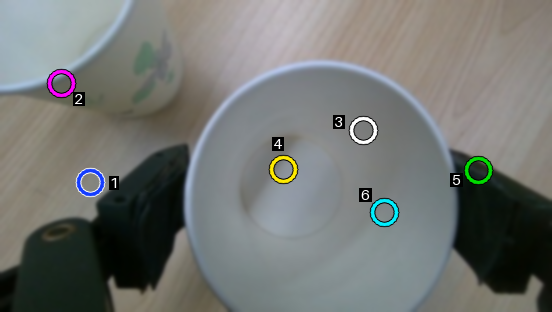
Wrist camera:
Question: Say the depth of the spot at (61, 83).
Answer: 0.075 meters

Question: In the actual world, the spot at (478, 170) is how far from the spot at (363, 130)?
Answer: 0.036 meters

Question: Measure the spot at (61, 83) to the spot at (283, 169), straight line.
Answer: 0.102 meters

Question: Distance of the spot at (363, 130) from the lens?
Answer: 0.100 meters

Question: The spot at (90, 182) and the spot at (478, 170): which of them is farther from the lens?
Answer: the spot at (90, 182)

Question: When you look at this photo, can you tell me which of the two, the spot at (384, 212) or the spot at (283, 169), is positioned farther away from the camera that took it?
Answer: the spot at (283, 169)

